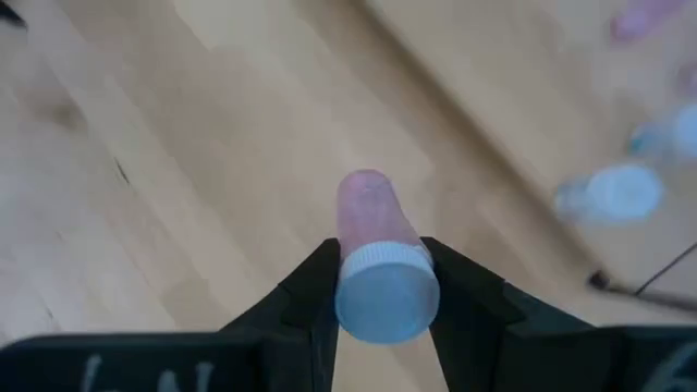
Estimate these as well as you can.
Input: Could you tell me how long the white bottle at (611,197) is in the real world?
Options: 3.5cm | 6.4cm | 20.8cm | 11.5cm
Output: 6.4cm
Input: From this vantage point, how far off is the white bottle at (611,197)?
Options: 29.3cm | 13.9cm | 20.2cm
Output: 20.2cm
